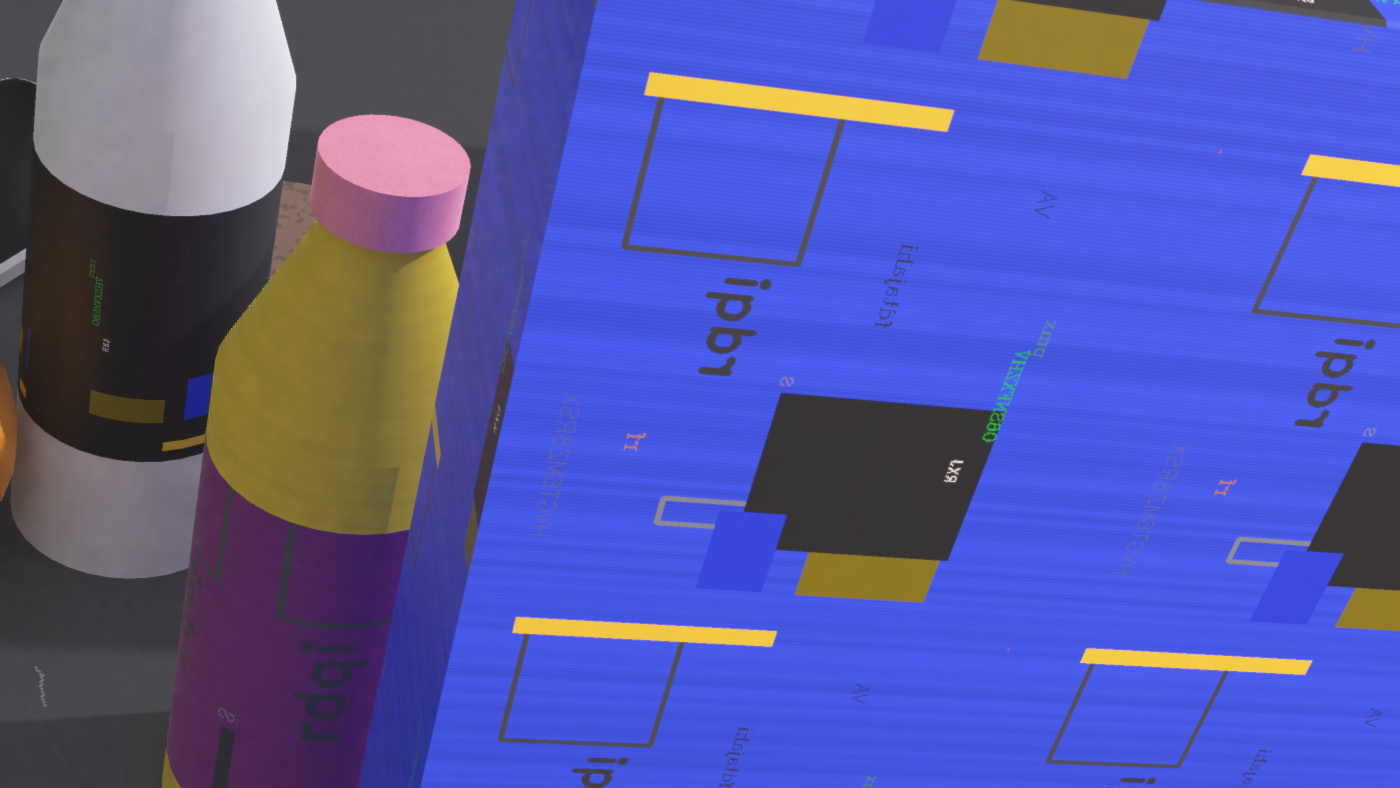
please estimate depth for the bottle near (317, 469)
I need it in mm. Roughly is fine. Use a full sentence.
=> The bottle near (317, 469) sits 442 millimeters from the camera.
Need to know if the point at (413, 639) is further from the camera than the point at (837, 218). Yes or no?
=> Yes.
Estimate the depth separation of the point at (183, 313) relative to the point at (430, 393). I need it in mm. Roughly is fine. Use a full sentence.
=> Relative to the point at (430, 393), the point at (183, 313) is further back by 91 millimeters.
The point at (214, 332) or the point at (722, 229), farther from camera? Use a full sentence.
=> Between the point at (722, 229) and the point at (214, 332), the one that lies farther from the camera is the point at (214, 332).
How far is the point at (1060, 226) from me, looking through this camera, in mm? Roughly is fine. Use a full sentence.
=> The camera's distance to the point at (1060, 226) comes out to 325 millimeters.
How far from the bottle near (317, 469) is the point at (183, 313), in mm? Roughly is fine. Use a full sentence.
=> The actual distance between the point at (183, 313) and the bottle near (317, 469) is close to 111 millimeters.
